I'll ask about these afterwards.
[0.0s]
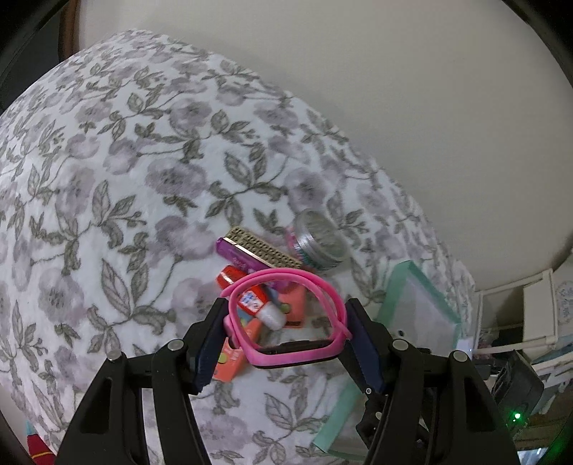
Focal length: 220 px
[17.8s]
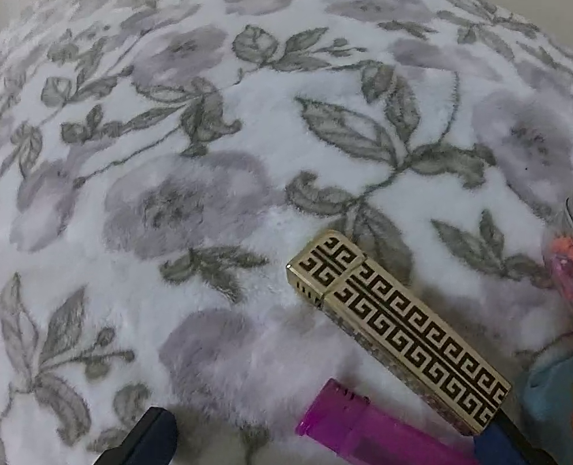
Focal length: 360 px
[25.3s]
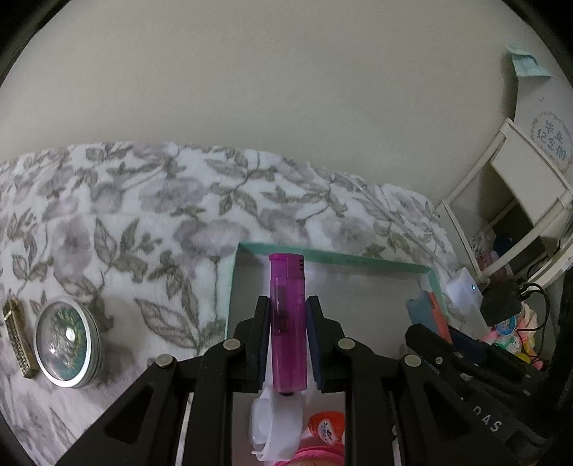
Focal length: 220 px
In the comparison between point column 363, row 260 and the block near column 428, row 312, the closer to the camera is the block near column 428, row 312.
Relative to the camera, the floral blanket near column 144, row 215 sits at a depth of 0.19m.
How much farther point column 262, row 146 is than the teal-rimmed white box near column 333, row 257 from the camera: 0.11m.
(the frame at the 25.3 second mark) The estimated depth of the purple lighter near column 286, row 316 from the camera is 0.12m.
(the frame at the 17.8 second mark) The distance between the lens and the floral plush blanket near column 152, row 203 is 0.14m.
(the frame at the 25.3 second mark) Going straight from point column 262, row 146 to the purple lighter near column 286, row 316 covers 0.27m.
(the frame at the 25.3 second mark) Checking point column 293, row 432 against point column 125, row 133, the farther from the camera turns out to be point column 125, row 133.
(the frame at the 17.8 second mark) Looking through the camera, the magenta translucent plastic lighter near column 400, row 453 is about 0.09m away.
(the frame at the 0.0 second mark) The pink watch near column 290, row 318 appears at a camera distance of 0.21m.
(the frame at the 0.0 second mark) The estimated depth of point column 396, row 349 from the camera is 0.07m.
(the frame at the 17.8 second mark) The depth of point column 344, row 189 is 0.14m.
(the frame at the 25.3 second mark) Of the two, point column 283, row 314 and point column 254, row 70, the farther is point column 254, row 70.
